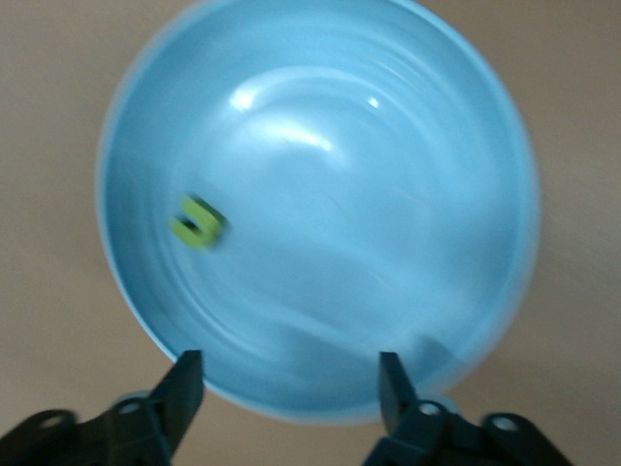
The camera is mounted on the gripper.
farther item, the point at (121, 285) vs the point at (451, 436): The point at (121, 285).
the point at (581, 373) depth value: 182 millimetres.
range to the point at (401, 240): 181 millimetres.
